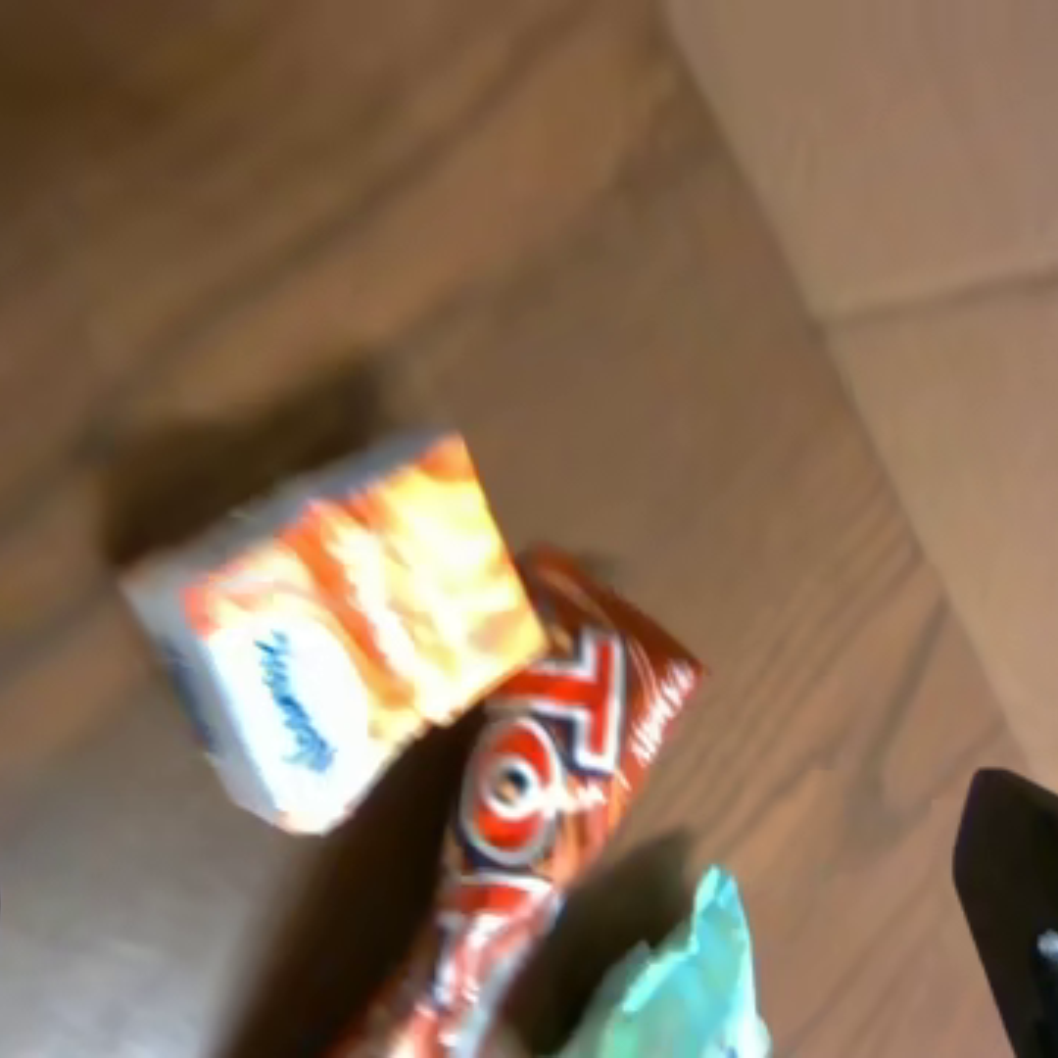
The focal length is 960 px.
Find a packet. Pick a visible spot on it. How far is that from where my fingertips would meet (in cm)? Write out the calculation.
Where the fingertips would meet: pixel (450, 875), depth ≈ 9.5 cm
Packet: pixel (339, 618), depth ≈ 18.3 cm
Forward = object depth - fingertip depth = 18.3 - 9.5 = 8.8 cm
Right of the fingertips ≈ -2.2 cm
Down from the fingertips ≈ -1.7 cm
Distance = sqrt(forward^2 + right^2 + down^2) = sqrt(8.8^2 + (-2.2)^2 + (-1.7)^2) = 9.2 cm
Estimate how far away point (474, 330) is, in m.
0.242
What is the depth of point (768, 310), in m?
0.302
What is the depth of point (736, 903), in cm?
26.7
